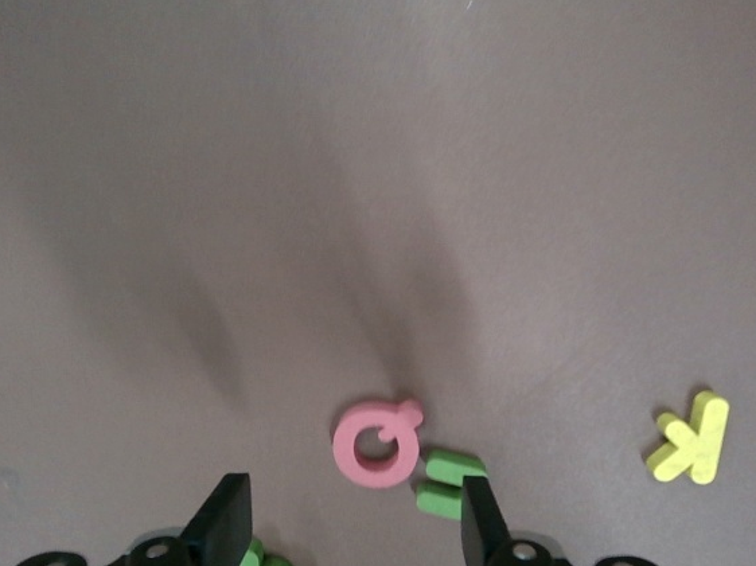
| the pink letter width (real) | 3.2 cm |
